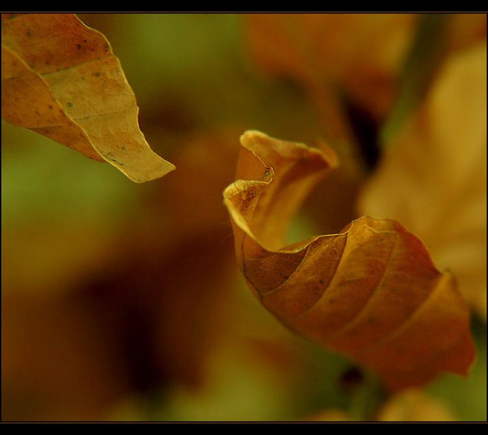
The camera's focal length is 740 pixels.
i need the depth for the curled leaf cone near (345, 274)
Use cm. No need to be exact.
It's about 13 cm away.

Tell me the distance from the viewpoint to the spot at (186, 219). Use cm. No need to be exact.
The spot at (186, 219) sits about 19 cm away.

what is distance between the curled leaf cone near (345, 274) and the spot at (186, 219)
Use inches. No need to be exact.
Just about 3 in.

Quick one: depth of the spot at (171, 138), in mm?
Somewhere near 196 mm.

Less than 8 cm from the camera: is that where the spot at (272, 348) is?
No.

